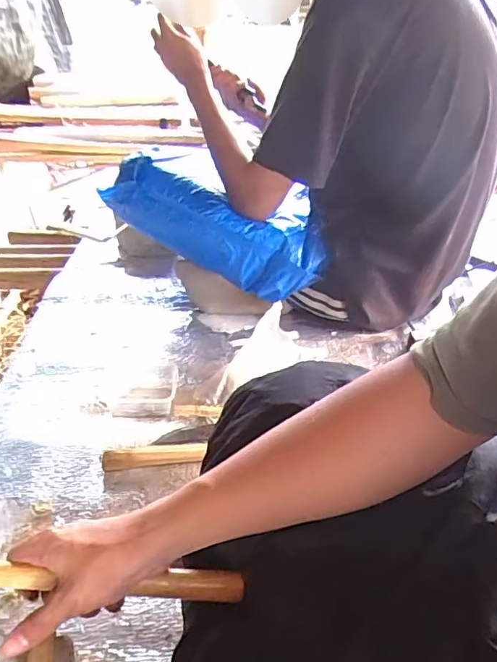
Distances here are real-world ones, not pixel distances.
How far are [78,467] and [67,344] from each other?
279 mm

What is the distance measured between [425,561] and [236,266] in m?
0.59

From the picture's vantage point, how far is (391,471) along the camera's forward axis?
1.131ft

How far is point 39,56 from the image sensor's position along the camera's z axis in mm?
1837

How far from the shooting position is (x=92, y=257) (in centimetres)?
112.0

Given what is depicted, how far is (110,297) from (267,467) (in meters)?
0.72

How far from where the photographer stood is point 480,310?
0.32 metres

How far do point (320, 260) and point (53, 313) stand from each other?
1.642 ft

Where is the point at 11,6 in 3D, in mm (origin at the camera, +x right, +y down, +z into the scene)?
(-703, -959, 1591)

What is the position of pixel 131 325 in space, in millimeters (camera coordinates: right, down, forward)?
(-210, -9, 919)

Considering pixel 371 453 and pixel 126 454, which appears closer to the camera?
pixel 371 453

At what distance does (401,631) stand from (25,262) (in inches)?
43.78

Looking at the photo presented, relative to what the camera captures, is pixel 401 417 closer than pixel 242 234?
Yes

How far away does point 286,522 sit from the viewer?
14.47 inches

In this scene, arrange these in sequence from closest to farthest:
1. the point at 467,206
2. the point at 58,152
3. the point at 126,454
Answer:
the point at 126,454, the point at 467,206, the point at 58,152

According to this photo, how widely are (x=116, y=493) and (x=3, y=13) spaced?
5.221ft

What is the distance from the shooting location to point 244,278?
86.1cm

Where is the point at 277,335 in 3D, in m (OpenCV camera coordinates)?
(0.046, 0.008, 0.802)

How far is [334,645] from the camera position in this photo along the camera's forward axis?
13.35 inches

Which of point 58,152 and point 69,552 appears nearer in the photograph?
point 69,552

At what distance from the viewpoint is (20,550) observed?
396 mm

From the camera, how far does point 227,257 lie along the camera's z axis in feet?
2.77

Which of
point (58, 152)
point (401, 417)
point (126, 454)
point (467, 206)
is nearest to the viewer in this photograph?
point (401, 417)
